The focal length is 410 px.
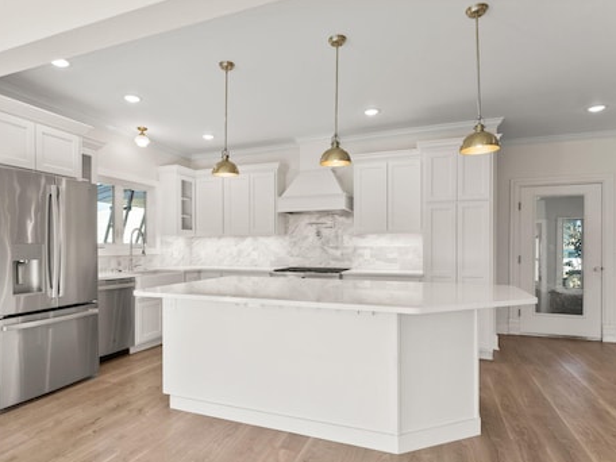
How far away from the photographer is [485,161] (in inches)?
187

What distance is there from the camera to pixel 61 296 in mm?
3226

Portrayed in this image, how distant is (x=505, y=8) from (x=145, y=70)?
2692 mm

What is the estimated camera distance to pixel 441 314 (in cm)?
264

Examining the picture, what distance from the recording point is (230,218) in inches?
233

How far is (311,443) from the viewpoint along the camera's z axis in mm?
2544

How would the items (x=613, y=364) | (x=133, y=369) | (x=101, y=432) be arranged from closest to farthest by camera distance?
1. (x=101, y=432)
2. (x=133, y=369)
3. (x=613, y=364)

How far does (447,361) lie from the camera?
2669 mm

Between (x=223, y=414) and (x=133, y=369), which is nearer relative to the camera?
(x=223, y=414)

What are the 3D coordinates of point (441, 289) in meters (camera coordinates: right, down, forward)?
(0.90, 0.41, 2.91)

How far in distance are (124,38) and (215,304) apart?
180cm

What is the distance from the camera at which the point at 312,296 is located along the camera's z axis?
2.60 m

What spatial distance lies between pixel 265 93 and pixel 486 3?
6.74 ft

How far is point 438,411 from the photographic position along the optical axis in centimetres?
262

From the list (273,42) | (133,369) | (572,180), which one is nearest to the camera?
(273,42)

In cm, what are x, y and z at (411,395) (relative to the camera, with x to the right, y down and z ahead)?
(62, 100, 254)

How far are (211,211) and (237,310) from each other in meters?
3.36

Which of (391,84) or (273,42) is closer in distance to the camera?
(273,42)

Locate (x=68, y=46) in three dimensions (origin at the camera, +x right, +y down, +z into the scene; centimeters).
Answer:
(-140, -107, 227)

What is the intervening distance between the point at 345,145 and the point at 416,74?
6.78 ft

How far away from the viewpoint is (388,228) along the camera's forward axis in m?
5.11

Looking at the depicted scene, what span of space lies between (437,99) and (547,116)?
1570 mm

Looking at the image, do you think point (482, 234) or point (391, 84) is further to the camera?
point (482, 234)
